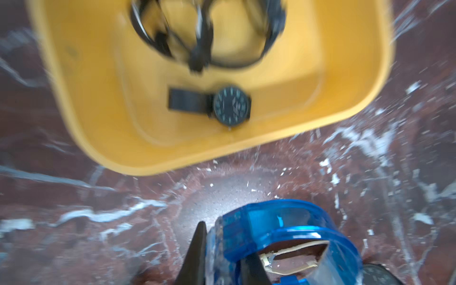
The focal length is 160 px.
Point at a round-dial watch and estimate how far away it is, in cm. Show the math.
Location: (232, 104)
Edges: (168, 106), (250, 106)
Size in the image = 250 − 168 = 82 px
Actual size ≈ 8.4 cm
Distance = focal length × actual size / size in the image = 160 × 8.4 / 82 = 16.4 cm
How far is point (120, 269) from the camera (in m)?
0.185
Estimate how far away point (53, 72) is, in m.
0.107
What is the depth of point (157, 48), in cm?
15.1
